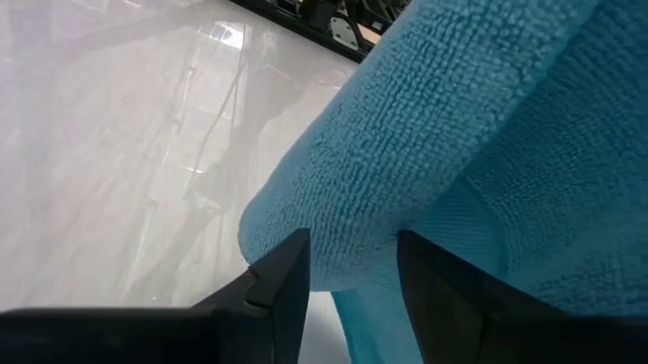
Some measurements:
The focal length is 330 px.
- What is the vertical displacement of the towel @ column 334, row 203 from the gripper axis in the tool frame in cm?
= up 1.2
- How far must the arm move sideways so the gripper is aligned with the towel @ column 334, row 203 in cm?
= left 0.8
